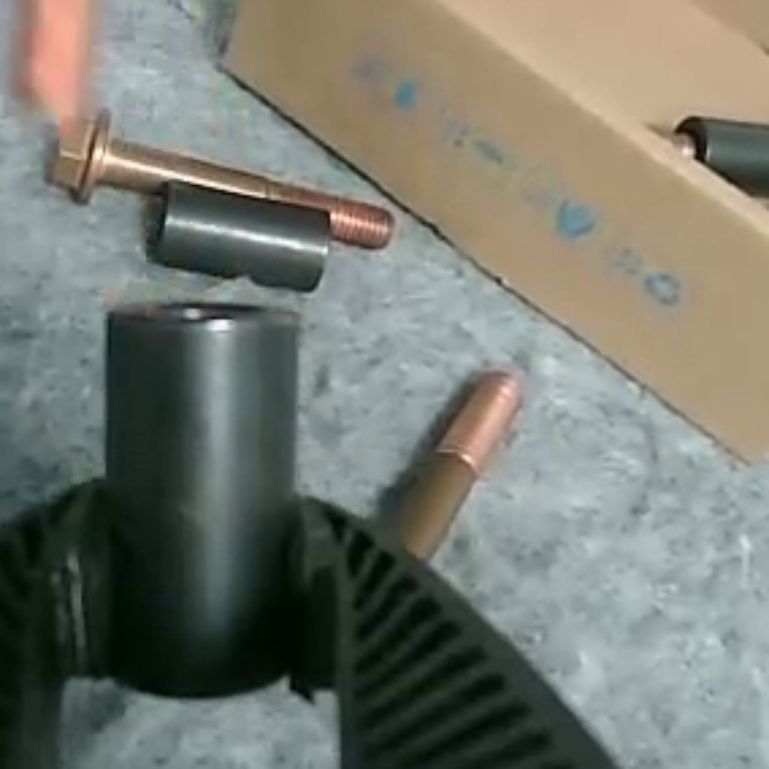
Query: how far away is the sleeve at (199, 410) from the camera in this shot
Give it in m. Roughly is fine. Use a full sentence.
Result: From the look of it, the sleeve at (199, 410) is 0.11 metres from the camera.
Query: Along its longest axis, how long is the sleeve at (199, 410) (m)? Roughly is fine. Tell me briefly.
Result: The estimated length of the sleeve at (199, 410) is 0.04 metres.
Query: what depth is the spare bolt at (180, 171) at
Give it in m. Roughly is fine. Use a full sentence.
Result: In this image, the depth of the spare bolt at (180, 171) is roughly 0.26 metres.
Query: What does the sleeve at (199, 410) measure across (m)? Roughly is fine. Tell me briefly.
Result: Width-wise, the sleeve at (199, 410) comes in at 0.02 metres.
